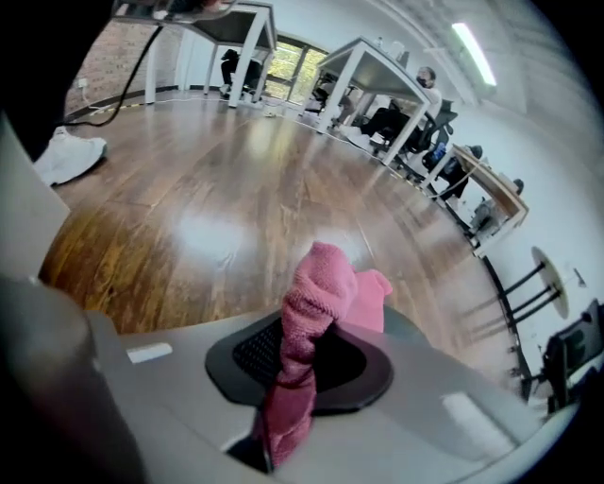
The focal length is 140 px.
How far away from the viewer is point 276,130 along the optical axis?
0.529 meters

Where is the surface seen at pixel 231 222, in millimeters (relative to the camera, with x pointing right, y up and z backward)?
(-90, 17, -168)

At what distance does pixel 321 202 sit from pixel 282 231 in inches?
4.63

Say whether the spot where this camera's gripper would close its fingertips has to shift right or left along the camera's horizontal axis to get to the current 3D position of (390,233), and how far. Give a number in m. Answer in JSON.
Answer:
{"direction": "right", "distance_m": 0.212}

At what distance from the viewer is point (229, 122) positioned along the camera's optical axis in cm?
43.9

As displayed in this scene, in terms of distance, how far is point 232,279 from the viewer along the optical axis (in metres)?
0.127

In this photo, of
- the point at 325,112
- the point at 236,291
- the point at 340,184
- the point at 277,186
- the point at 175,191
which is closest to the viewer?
the point at 236,291

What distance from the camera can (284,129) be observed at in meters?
0.590

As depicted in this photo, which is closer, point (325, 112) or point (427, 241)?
point (427, 241)

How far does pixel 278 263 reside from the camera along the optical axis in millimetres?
157

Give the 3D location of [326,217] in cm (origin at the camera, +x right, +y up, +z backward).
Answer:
(4.1, 3.2, -24.5)

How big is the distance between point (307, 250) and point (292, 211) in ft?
0.239

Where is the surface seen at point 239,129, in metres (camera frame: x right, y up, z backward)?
(-0.226, 0.379, -0.410)

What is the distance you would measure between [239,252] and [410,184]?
150.6 cm

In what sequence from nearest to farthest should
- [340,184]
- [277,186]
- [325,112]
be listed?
[277,186], [340,184], [325,112]

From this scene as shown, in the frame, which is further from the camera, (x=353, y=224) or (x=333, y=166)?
(x=333, y=166)

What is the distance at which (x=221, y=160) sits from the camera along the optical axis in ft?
0.814

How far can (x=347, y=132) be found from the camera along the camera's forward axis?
120.1 cm

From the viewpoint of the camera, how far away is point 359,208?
0.319 metres

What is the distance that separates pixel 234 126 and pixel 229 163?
1.072ft

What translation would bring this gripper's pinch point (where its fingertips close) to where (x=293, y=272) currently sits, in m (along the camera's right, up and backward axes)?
(-0.004, 0.011, -0.050)

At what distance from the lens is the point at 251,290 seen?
5.02 inches

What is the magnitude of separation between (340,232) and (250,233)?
0.143 m

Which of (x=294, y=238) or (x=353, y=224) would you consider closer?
(x=294, y=238)

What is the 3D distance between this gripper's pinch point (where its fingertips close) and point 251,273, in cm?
5.7

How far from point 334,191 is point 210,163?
0.899ft
